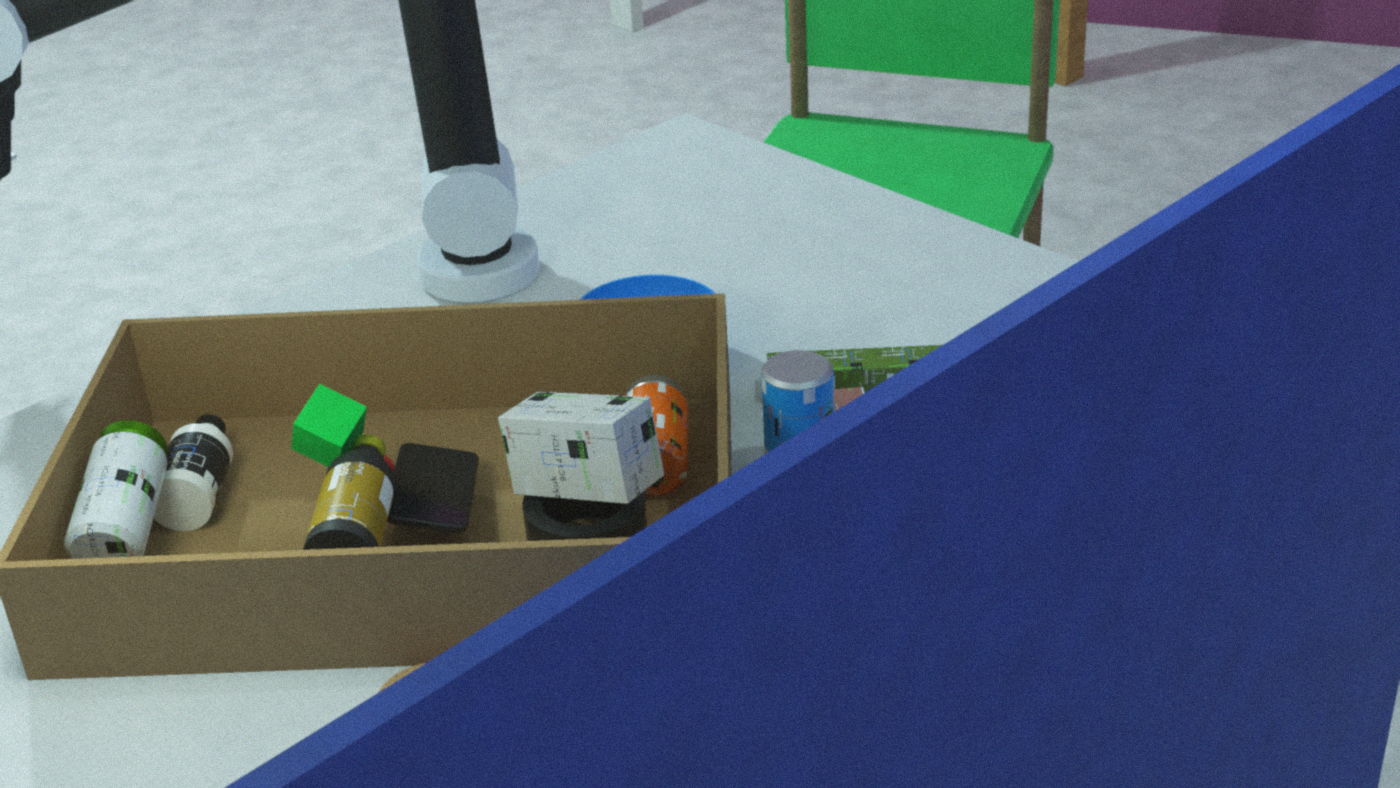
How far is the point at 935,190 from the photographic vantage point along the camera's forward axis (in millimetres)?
2696

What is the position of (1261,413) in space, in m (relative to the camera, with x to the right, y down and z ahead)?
(0.455, 0.016, 1.492)

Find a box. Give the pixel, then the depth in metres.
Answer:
[582,446], 1.592 metres

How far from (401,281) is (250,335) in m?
0.313

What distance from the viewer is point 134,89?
4371mm

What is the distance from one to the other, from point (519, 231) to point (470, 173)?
0.509 ft

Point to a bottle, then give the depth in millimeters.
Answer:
(193, 474), 1705 millimeters

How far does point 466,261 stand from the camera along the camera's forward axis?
6.785ft

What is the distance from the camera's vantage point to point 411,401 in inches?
73.79

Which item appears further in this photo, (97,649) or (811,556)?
(97,649)

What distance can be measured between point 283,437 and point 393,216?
194.0 centimetres

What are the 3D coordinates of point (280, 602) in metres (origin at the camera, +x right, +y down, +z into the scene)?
(-0.345, 0.171, 1.515)

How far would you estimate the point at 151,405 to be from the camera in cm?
187.8

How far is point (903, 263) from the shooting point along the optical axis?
2.094 meters

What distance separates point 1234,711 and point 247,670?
0.884 meters

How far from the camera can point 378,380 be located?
6.105 feet

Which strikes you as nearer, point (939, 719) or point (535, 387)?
point (939, 719)

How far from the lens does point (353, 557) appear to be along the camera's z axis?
1.489m

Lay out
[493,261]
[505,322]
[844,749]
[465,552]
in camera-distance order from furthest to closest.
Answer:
1. [493,261]
2. [505,322]
3. [465,552]
4. [844,749]
